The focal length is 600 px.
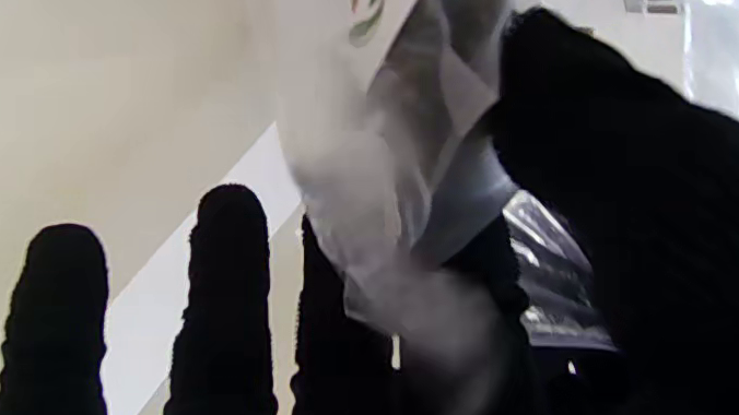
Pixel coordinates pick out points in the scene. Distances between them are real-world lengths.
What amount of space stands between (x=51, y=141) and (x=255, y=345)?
0.265 meters

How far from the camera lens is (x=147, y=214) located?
1.187 feet

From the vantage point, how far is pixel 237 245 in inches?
5.68

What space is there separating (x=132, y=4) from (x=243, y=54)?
76 mm

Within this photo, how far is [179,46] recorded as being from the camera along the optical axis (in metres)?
0.377

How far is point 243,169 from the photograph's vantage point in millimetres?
393

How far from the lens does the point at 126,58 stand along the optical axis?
14.13 inches

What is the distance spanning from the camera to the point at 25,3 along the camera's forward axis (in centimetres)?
32.8

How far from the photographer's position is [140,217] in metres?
0.359

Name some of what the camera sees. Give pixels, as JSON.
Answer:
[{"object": "tea bag", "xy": [384, 30]}]

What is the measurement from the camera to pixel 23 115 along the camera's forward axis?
0.329 meters

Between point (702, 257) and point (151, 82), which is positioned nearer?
point (702, 257)

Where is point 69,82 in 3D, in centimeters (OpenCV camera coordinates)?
(-17.6, -7.4, 34.1)

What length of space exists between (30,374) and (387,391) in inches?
2.74

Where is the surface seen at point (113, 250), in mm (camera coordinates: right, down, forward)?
(-150, 25, 352)
